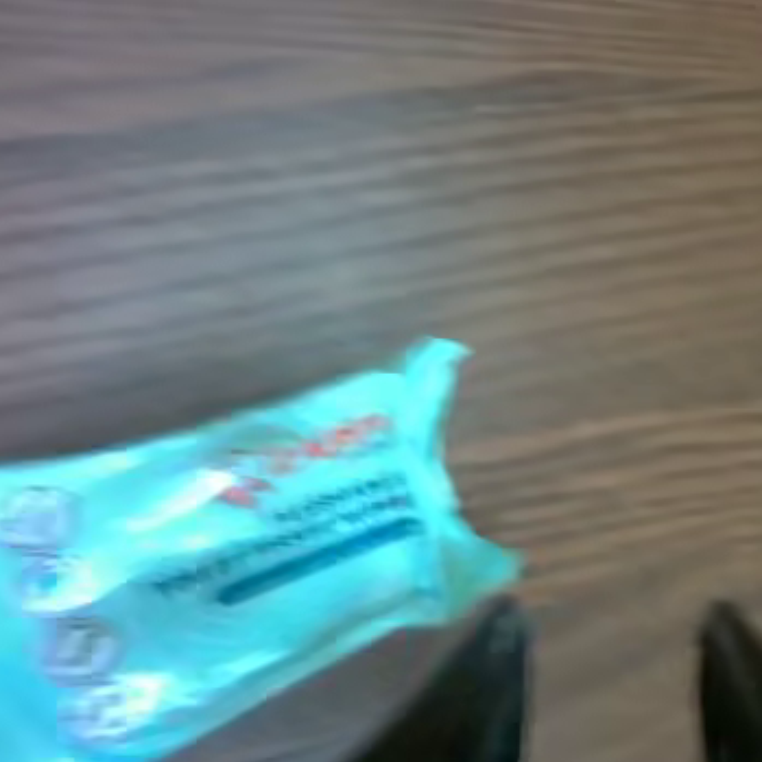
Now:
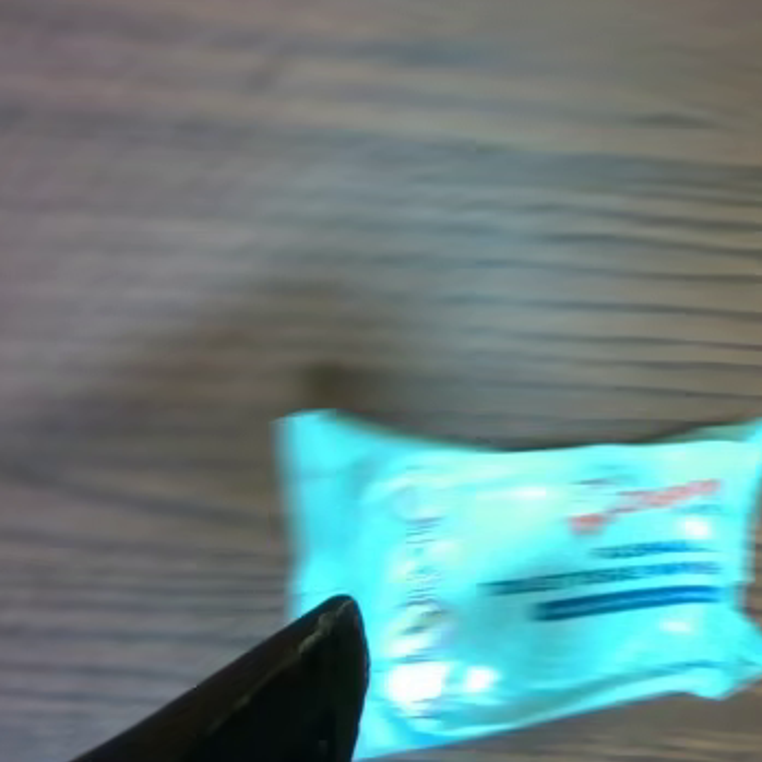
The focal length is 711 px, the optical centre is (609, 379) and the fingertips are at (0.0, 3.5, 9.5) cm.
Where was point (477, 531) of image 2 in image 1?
[119, 536]
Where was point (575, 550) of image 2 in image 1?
[241, 524]
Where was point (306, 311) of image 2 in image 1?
out of view
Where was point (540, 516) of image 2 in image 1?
[187, 501]
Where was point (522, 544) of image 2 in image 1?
[177, 535]
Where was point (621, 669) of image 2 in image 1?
[329, 625]
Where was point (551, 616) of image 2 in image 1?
[237, 598]
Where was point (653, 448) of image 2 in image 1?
[299, 401]
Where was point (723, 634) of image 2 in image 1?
[432, 560]
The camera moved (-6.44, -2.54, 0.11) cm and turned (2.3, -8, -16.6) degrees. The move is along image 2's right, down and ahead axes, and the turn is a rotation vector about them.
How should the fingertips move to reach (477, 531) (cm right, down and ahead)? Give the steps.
Same point in image 1: (119, 536)
Lens distortion: small
With the camera's turn undone = (119, 536) rotated by (-2.3, 8, 16.6) degrees = (225, 429)
Disparity in x = 225 - 477 = -252 px
Pixels from centre = 225 - 609 = -384 px
Depth = (focal length * move right - pixels from centre * move ahead) / disparity = (711 * (-6.44) - (-384) * 0.11) / (-252) = (-4578.84 - (-42.24)) / (-252) = -4536.6 / (-252) = 18.0 cm
Right of the camera = (x - centre x) * depth / focal length = (477 - 609) * 18.0 / 711 = -3.3 cm
Down from the camera = (y - centre y) * depth / focal length = (531 - 379) * 18.0 / 711 = 3.8 cm
Offset = (right, down, depth) - fingertips = (-3.3, 3.8, 18.0) - (0.0, 3.5, 9.5) = (-3.3, 0.3, 8.5) cm
If I closed now, would that point be between the fingertips? no
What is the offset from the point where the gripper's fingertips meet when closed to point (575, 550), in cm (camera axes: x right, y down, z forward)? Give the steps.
Same point in image 1: (241, 524)
Lens distortion: small
With the camera's turn undone = (241, 524) rotated by (-2.3, 8, 16.6) degrees = (328, 452)
Disparity in x = 328 - 575 = -247 px
Pixels from centre = 328 - 609 = -281 px
Depth = (focal length * move right - pixels from centre * move ahead) / disparity = (711 * (-6.44) - (-281) * 0.11) / (-247) = (-4578.84 - (-30.91)) / (-247) = -4547.93 / (-247) = 18.4 cm
Right of the camera = (x - centre x) * depth / focal length = (575 - 609) * 18.4 / 711 = -0.9 cm
Down from the camera = (y - centre y) * depth / focal length = (550 - 379) * 18.4 / 711 = 4.4 cm
Offset = (right, down, depth) - fingertips = (-0.9, 4.4, 18.4) - (0.0, 3.5, 9.5) = (-0.9, 0.9, 8.9) cm
If I closed now, would that point be between the fingertips? no
